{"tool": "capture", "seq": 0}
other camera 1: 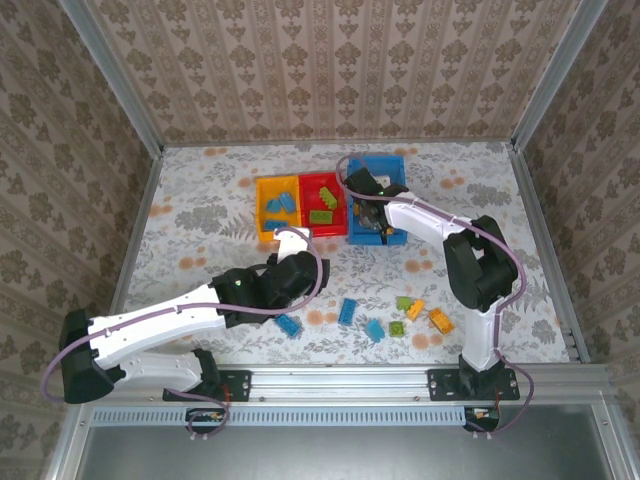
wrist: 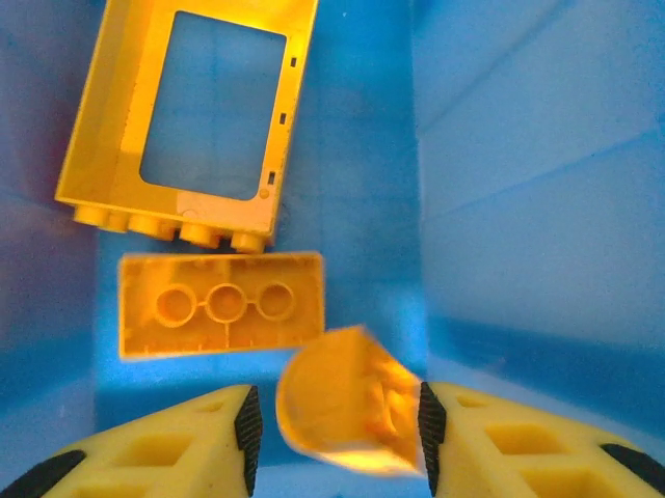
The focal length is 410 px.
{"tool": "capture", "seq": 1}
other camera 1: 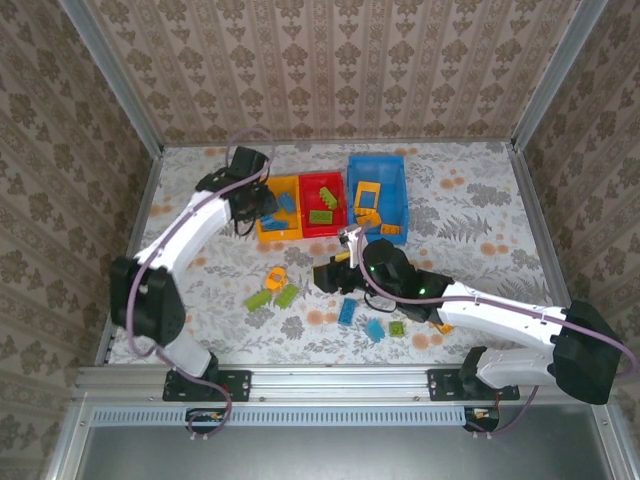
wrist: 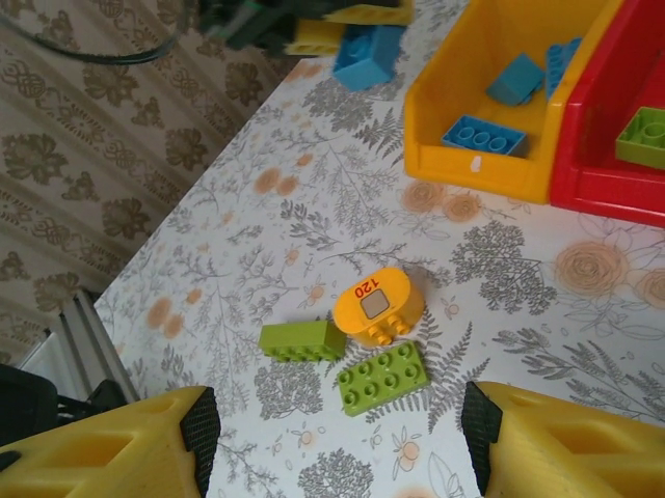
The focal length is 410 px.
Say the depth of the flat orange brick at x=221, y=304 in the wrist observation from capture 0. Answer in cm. 13.6
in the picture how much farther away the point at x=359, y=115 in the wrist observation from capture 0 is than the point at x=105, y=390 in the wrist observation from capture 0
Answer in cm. 2.5
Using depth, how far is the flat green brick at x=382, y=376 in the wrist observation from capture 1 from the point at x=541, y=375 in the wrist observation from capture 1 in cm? 10.0
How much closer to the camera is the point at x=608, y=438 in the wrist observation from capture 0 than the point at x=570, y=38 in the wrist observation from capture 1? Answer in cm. 27.4
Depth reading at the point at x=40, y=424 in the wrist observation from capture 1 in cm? 30.0
